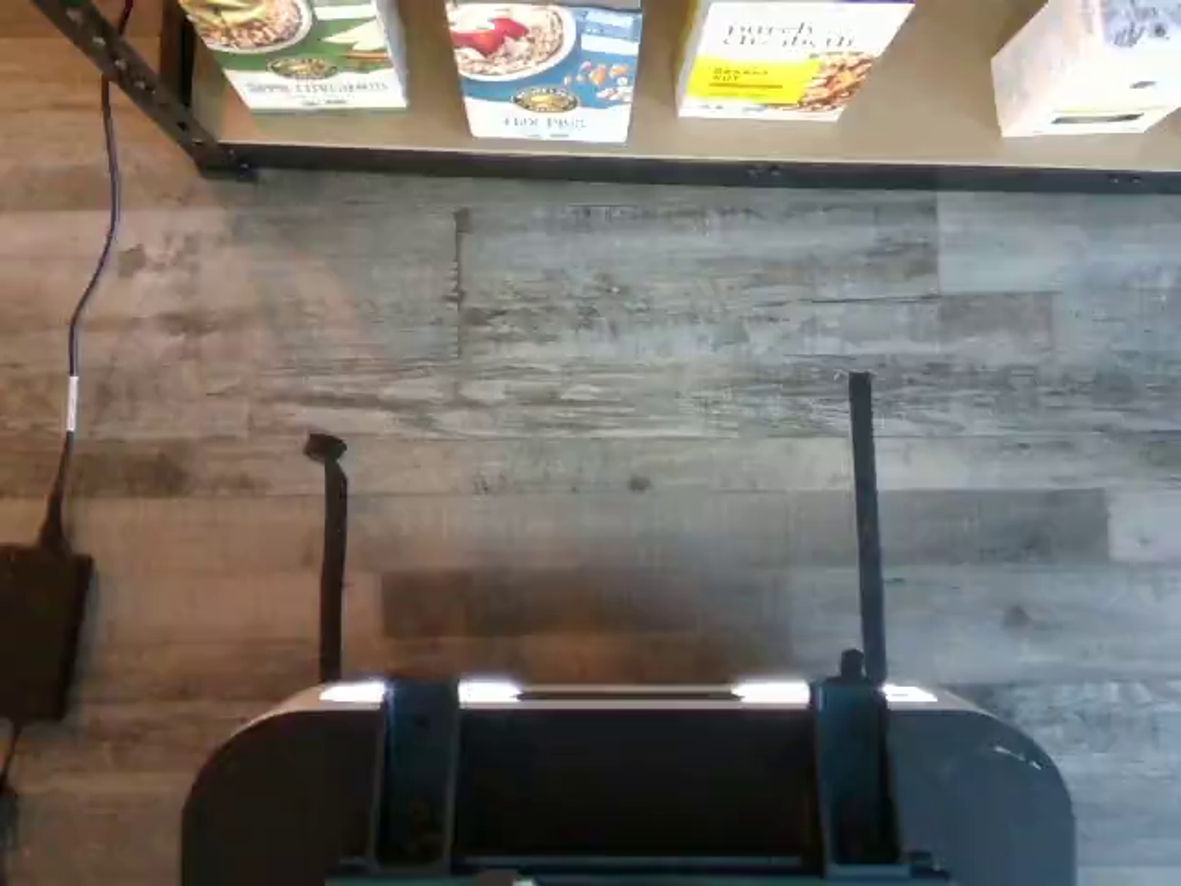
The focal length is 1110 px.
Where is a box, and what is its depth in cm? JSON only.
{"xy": [547, 69], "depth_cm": 77.9}
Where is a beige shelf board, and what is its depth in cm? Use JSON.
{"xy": [925, 111], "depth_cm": 91.6}
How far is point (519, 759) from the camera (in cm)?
62.8
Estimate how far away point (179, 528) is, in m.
0.96
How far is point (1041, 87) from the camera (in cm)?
85.1
